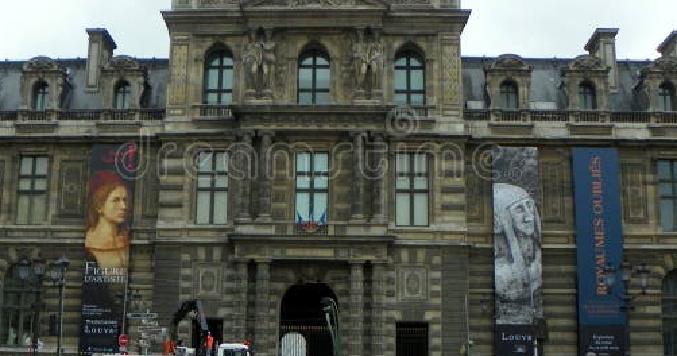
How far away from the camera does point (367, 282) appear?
42362 mm

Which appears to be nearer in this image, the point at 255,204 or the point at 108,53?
the point at 255,204

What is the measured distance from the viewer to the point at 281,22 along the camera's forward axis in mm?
44712

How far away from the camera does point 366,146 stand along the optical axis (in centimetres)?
4358

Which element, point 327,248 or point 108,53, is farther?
point 108,53

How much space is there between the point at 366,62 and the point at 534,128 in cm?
876

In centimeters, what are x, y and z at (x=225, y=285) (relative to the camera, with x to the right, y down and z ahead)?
(-503, 478, 4296)

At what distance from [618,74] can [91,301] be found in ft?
94.9

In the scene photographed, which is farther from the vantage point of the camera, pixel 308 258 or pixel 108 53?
pixel 108 53

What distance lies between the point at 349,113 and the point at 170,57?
9.29 m

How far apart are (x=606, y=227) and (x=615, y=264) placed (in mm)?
1815

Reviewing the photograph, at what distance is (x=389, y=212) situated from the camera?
43521 millimetres

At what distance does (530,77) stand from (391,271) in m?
12.7

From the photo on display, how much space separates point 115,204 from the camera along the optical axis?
44928 mm

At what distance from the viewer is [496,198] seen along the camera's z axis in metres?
44.3

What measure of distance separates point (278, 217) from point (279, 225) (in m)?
0.68

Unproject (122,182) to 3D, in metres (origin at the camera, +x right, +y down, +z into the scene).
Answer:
(-10.25, 0.22, 45.24)

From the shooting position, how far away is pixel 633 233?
148 feet

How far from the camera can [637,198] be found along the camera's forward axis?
45563mm

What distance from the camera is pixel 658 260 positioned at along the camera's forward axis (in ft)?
146

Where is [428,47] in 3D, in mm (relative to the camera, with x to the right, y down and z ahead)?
(4242, -6162, 45308)
